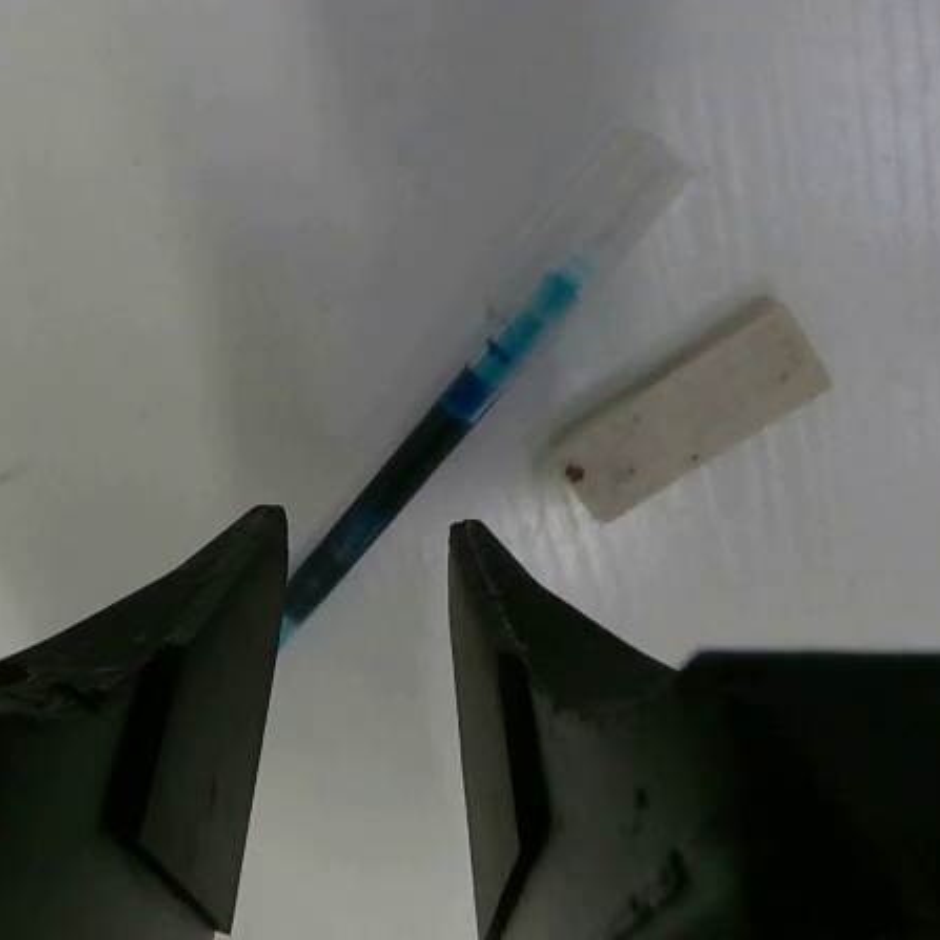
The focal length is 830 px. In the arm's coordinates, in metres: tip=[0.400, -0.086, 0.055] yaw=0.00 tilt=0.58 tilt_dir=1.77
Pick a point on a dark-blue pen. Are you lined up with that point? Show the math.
Dark-blue pen: pixel (440, 436)
Going straight down, the gripper lands at: (393, 466)
Gap right in the image: about 0.010 m
Gap up in the image: about 0.008 m
Image right, in the arm's axes = (cos(yaw), sin(yaw)) = (cos(0.00), sin(0.00)) = (1.000, 0.000)
Image up, in the arm's axes = (-sin(yaw), cos(yaw)) = (0.000, 1.000)
Move = gap right * image right + gap up * image up = 0.010 * (1.000, 0.000) + 0.008 * (0.000, 1.000) = (0.010, 0.008) m
New position = tip + move = (0.400, -0.086) + (0.010, 0.008) = (0.410, -0.078) m
Distance to move = sqrt(0.010^2 + 0.008^2) = 0.013 m
Lined up (within 0.02 m)? 0.013 < 0.02, so yes
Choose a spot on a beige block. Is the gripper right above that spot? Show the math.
Beige block: pixel (688, 409)
Going straight down, the gripper lands at: (393, 466)
Gap right in the image: about 0.061 m
Gap up in the image: about 0.017 m
Image right, in the arm's axes = (cos(yaw), sin(yaw)) = (cos(0.00), sin(0.00)) = (1.000, 0.000)
Image up, in the arm's axes = (-sin(yaw), cos(yaw)) = (0.000, 1.000)
Move = gap right * image right + gap up * image up = 0.061 * (1.000, 0.000) + 0.017 * (0.000, 1.000) = (0.061, 0.017) m
New position = tip + move = (0.400, -0.086) + (0.061, 0.017) = (0.461, -0.069) m
Distance to move = sqrt(0.061^2 + 0.017^2) = 0.063 m
Lined up (within 0.02 m)? 0.063 >= 0.02, so no
